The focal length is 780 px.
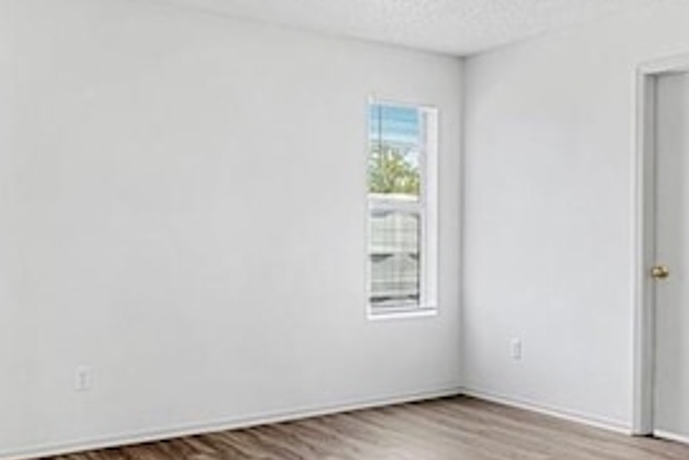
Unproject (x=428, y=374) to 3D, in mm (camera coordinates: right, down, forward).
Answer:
(631, 1097, 5805)

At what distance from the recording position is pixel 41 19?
4269mm

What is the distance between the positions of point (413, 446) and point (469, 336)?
1.61m

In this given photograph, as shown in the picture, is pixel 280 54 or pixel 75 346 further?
pixel 280 54

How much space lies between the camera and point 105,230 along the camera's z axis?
14.5 feet

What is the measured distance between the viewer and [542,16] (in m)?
4.89

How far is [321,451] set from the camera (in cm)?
434

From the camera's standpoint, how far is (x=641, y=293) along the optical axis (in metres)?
4.65

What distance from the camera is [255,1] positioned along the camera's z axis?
460 centimetres

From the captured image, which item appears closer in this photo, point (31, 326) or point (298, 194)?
point (31, 326)

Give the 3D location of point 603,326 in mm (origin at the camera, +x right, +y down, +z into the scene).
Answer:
(1631, 612, 4861)

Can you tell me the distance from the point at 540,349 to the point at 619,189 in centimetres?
124

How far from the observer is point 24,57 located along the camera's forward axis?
4213mm

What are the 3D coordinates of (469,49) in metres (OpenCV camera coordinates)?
(0.91, -1.32, 5.74)

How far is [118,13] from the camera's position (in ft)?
14.8

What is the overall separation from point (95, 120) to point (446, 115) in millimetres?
2658

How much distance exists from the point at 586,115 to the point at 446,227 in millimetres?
1379

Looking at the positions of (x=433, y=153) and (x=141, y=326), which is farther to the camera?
(x=433, y=153)

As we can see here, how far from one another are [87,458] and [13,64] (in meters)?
2.16

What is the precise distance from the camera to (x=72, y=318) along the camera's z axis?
4.32 meters

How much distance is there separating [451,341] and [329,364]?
43.7 inches
